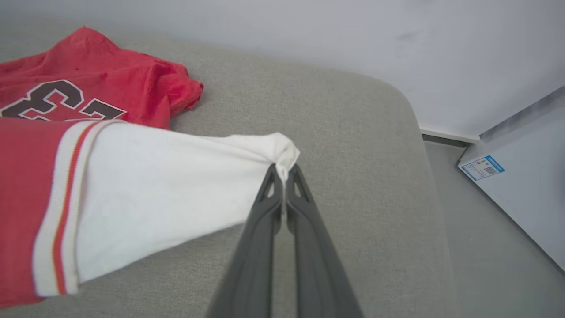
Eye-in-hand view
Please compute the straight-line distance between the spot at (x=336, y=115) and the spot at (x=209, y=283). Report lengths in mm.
301 mm

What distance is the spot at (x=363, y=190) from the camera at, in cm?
31.1 cm

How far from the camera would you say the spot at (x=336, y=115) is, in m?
0.367 m

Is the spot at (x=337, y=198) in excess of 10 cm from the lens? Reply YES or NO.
YES

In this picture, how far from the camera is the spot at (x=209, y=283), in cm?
22.9 cm

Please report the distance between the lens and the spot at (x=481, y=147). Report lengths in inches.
31.1 in

